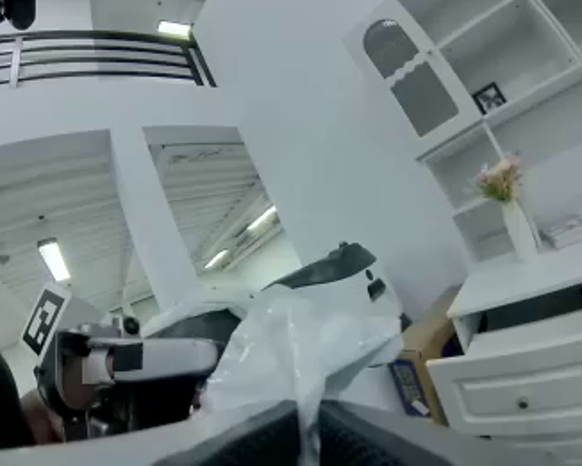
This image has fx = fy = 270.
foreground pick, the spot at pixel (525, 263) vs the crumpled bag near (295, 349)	the crumpled bag near (295, 349)
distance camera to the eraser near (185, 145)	eraser not found
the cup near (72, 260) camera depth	can't see any cup
